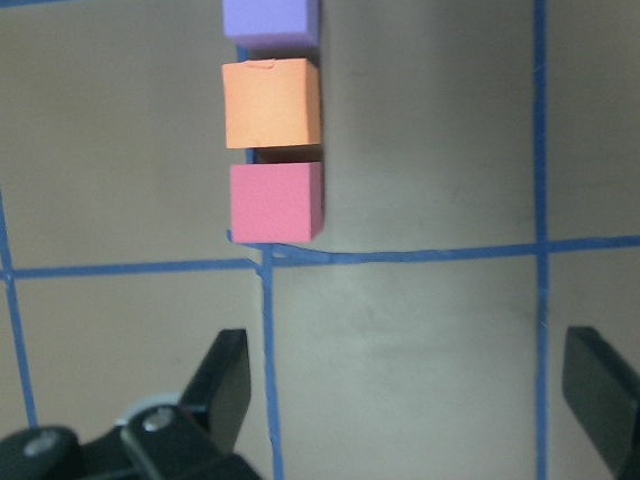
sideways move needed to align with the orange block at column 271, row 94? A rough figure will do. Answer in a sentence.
In the left-right direction, the orange block at column 271, row 94 is displaced from the claw by 9 cm to the left.
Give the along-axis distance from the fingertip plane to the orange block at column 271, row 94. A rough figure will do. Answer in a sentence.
Along the tool axis, the orange block at column 271, row 94 sits beyond the tool tip by 24 cm.
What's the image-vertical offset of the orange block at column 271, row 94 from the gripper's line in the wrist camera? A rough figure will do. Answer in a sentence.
Measured in the wrist cam image, the orange block at column 271, row 94's vertical distance from the end effector's aim line is 7 cm up.
